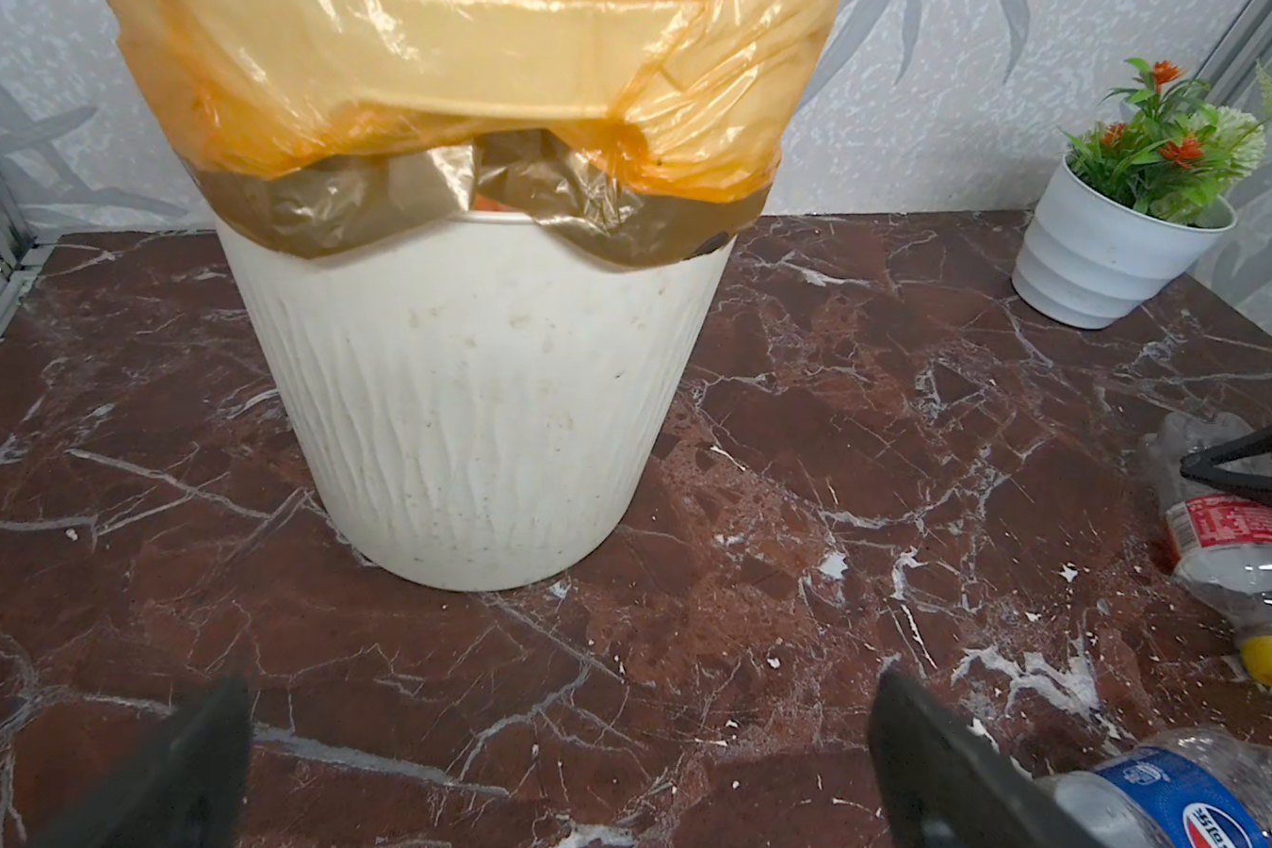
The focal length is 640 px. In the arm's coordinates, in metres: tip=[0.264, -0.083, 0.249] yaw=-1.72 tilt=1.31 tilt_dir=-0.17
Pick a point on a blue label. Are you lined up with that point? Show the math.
Blue label: at (1216, 836)
Spot straight below the gripper: below the image
Gap right in the image ≈ 0.293 m
Gap up in the image ≈ 0.032 m
Image right, in the arm's axes = (cos(yaw), sin(yaw)) = (cos(-1.72), sin(-1.72)) = (-0.149, -0.989)
Image up, in the arm's axes = (-sin(yaw), cos(yaw)) = (0.989, -0.149)
Move = gap right × image right + gap up × image up = 0.293 × (-0.149, -0.989) + 0.032 × (0.989, -0.149) = (-0.012, -0.295) m
Target = tip + move = (0.264, -0.083) + (-0.012, -0.295) = (0.252, -0.378) m
Length of the move = √((-0.012)² + (-0.295)²) = 0.295 m
Lined up (within 0.02 m)? 0.295 ≥ 0.02, so no
